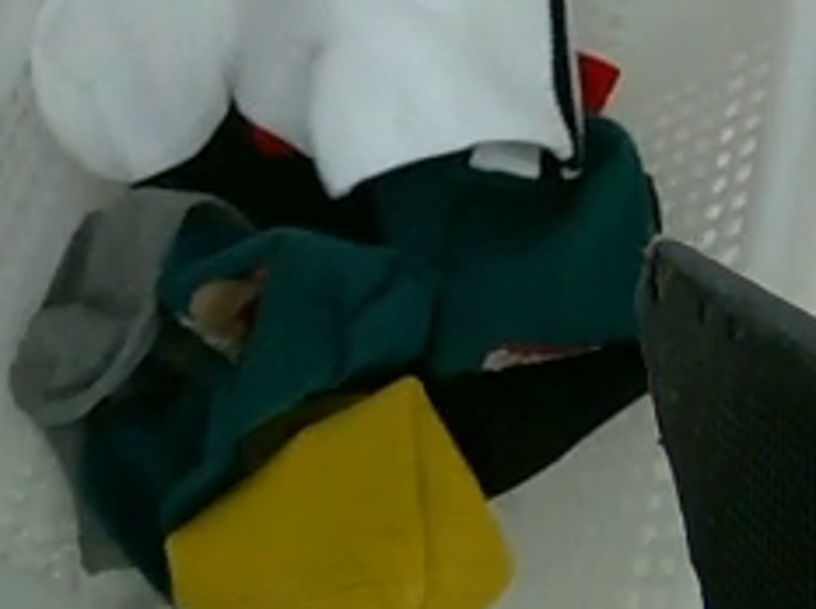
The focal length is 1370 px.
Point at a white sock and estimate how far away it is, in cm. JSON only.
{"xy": [383, 50], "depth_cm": 44.4}
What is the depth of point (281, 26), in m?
0.462
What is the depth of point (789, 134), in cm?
45.6
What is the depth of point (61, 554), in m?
0.471
